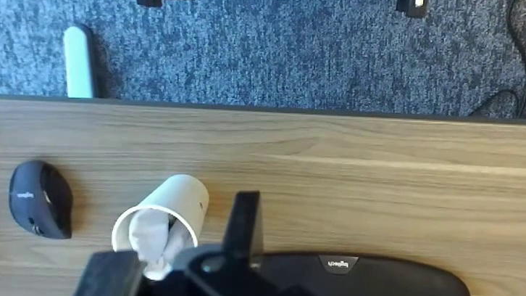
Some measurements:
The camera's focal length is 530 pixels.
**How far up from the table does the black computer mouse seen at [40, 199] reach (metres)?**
0.039

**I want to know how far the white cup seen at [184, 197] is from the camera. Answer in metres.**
0.573

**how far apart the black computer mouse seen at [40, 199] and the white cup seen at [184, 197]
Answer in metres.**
0.184

